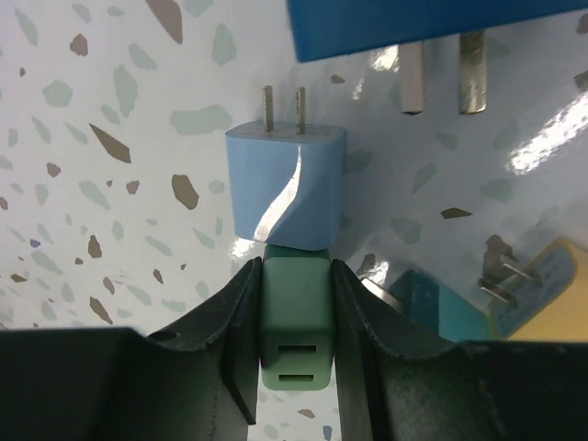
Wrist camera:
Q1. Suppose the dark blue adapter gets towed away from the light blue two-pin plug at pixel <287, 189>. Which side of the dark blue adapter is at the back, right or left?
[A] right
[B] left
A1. B

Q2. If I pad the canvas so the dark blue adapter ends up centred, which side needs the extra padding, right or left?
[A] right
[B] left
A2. A

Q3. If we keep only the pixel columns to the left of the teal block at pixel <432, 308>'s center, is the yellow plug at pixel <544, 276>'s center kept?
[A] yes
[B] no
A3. B

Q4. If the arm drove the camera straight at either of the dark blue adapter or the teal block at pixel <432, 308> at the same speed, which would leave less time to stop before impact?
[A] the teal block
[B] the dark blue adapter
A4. B

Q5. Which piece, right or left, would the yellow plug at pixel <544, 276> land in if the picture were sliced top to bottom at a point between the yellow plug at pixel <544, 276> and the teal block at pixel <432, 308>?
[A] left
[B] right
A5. B

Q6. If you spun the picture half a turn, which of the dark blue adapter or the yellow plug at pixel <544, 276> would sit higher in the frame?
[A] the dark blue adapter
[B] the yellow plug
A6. B

